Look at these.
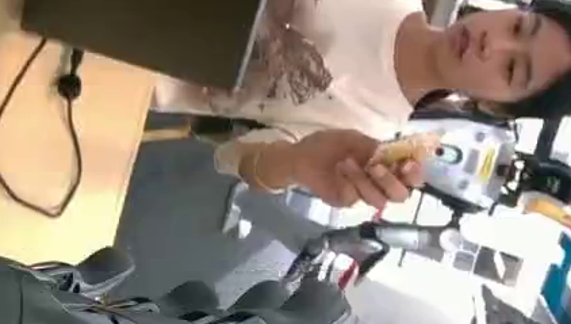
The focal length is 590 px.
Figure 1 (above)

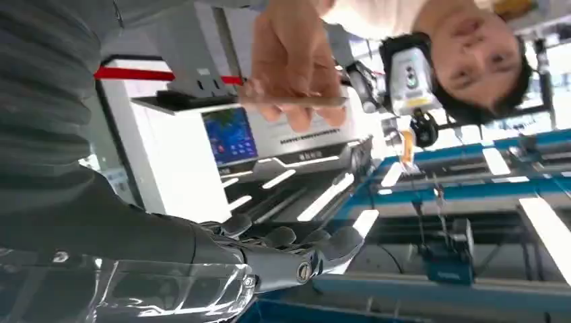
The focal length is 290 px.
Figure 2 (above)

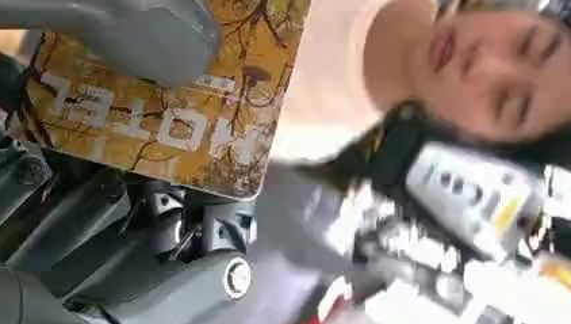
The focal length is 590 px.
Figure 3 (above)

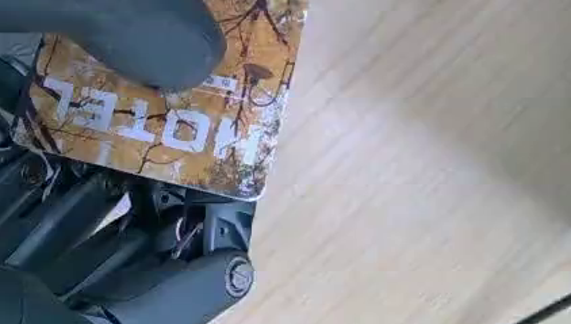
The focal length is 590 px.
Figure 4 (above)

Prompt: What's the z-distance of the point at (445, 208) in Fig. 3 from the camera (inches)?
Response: 74.5

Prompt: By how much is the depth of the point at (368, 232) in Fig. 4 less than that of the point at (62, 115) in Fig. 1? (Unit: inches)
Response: 12.7

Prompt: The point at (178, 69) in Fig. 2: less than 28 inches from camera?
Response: No.

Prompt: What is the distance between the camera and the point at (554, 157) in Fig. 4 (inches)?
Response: 10.9

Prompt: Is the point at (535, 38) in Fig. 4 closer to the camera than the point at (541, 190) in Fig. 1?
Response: Yes.

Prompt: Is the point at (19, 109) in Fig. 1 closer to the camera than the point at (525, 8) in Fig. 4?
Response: No.

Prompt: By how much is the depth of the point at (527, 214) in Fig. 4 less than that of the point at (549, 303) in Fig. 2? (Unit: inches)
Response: 54.0

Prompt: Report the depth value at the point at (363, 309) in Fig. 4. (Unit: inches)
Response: 10.0

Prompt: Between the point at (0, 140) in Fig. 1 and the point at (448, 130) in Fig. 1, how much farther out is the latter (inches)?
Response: 62.8

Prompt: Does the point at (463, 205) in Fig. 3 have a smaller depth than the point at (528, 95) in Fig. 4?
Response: No.

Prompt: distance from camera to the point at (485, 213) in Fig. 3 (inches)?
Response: 73.2

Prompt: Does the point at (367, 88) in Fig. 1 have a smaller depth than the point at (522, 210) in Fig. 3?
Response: Yes.

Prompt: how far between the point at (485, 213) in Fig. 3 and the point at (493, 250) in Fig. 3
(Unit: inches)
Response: 4.5

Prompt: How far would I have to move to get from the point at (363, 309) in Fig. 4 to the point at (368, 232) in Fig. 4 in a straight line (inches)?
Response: 1.3

